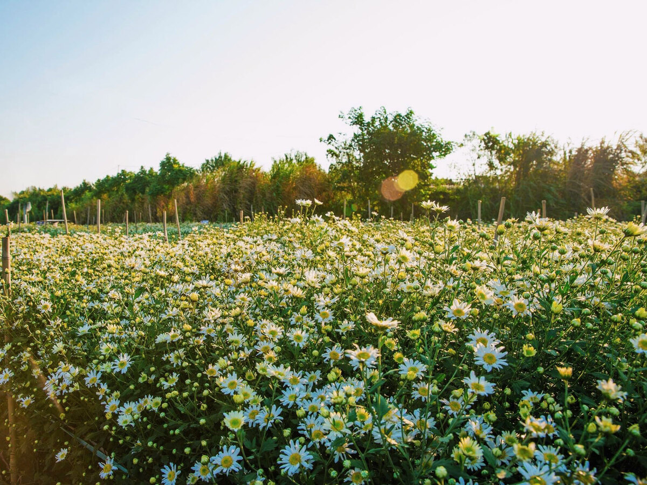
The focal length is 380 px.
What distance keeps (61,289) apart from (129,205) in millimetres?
27348

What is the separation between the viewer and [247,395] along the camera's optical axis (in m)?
1.40

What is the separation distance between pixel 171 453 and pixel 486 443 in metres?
1.34

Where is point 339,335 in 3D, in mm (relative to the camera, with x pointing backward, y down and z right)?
(-1974, 486, 85)

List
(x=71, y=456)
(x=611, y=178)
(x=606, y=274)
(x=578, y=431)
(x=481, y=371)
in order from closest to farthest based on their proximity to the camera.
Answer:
(x=578, y=431) → (x=481, y=371) → (x=606, y=274) → (x=71, y=456) → (x=611, y=178)

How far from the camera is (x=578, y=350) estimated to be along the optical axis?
1.35 meters

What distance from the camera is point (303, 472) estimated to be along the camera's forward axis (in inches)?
46.3

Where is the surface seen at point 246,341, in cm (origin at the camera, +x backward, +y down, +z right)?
(-177, 46, -36)

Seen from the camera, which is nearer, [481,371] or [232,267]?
[481,371]

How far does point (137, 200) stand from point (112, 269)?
86.8 ft

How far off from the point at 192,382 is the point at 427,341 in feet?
3.55

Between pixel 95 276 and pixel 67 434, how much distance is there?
56.5 inches

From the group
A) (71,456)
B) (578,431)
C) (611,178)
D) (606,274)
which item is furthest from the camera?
(611,178)

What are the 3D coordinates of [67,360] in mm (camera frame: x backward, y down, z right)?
(-2160, 673, -1458)

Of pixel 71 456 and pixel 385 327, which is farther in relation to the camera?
pixel 71 456

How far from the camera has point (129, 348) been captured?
2.22 meters

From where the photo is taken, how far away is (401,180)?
16609mm

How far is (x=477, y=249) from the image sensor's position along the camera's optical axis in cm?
254

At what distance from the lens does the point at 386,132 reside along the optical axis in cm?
1652

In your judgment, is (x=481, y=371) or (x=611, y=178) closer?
(x=481, y=371)

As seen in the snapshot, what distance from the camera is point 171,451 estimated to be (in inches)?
66.4

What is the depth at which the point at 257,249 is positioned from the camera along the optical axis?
279 centimetres

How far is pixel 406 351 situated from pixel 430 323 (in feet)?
1.20
